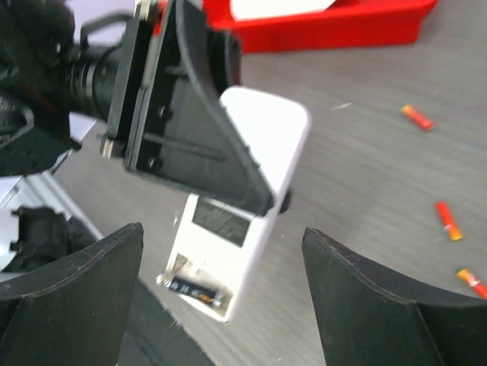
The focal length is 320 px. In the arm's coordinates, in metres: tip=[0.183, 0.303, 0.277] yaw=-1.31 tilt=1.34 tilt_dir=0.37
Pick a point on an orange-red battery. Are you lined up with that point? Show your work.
Orange-red battery: at (410, 112)
Where the gripper would land if lowered vertically: (244, 249)
Gap right in the image ~ 0.138 m
Gap up in the image ~ 0.216 m
Image right, in the arm's axes = (cos(yaw), sin(yaw)) = (cos(-1.31), sin(-1.31)) = (0.258, -0.966)
Image up, in the arm's axes = (-sin(yaw), cos(yaw)) = (0.966, 0.258)
Move = gap right * image right + gap up * image up = 0.138 * (0.258, -0.966) + 0.216 * (0.966, 0.258) = (0.244, -0.078) m
Target = tip + move = (0.183, 0.303) + (0.244, -0.078) = (0.427, 0.225) m
Distance to move = sqrt(0.244**2 + (-0.078)**2) = 0.256 m
Lined up (within 0.02 m)? 0.256 >= 0.02, so no
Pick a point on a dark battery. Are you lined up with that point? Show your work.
Dark battery: at (211, 297)
Where the gripper would land if lowered vertically: (244, 249)
Gap right in the image ~ -0.027 m
Gap up in the image ~ -0.022 m
Image right, in the arm's axes = (cos(yaw), sin(yaw)) = (cos(-1.31), sin(-1.31)) = (0.258, -0.966)
Image up, in the arm's axes = (-sin(yaw), cos(yaw)) = (0.966, 0.258)
Move = gap right * image right + gap up * image up = -0.027 * (0.258, -0.966) + (-0.022) * (0.966, 0.258) = (-0.028, 0.020) m
Target = tip + move = (0.183, 0.303) + (-0.028, 0.020) = (0.155, 0.323) m
Distance to move = sqrt((-0.028)**2 + 0.020**2) = 0.034 m
Lined up (within 0.02 m)? 0.034 >= 0.02, so no
